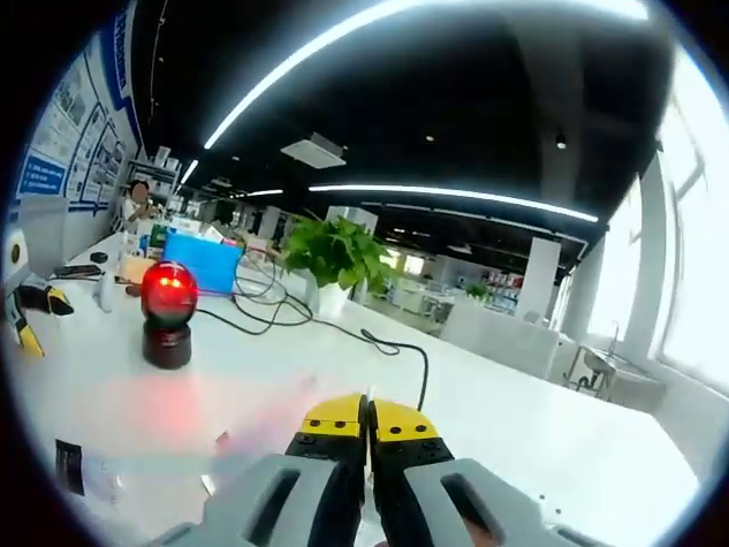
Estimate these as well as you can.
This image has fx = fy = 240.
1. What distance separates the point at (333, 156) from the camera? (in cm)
Approximately 371 cm.
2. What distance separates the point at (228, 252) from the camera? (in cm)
Approximately 59 cm.
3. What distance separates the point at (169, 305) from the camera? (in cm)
Approximately 23 cm.
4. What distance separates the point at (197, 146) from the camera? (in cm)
Approximately 421 cm.
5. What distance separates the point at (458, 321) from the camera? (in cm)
Approximately 89 cm.
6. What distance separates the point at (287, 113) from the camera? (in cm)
Approximately 288 cm.
